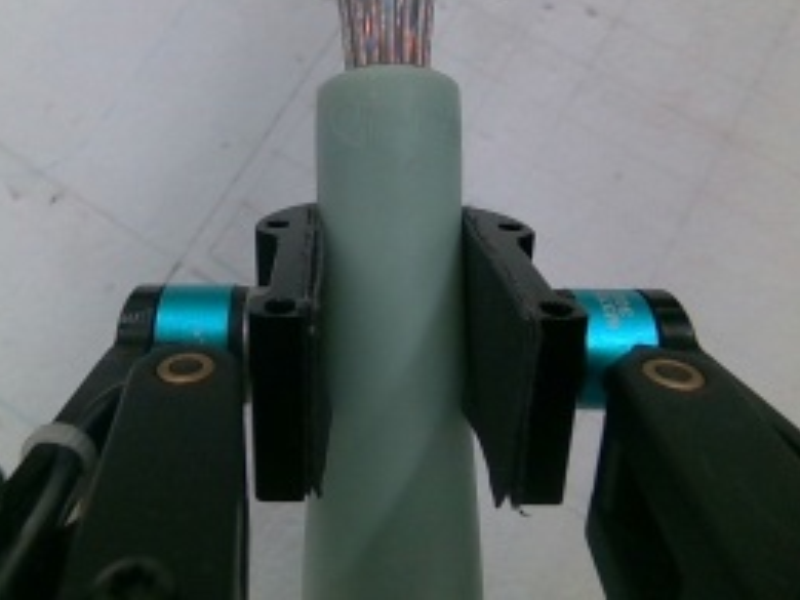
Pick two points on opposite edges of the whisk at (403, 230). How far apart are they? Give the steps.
Actual span: about 2.0 cm
Opposite edges: (324, 230), (460, 230)
Span in pixels = 460 - 324 = 136 px
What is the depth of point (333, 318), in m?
0.093
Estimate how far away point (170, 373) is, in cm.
7.2
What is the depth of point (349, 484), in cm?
8.8
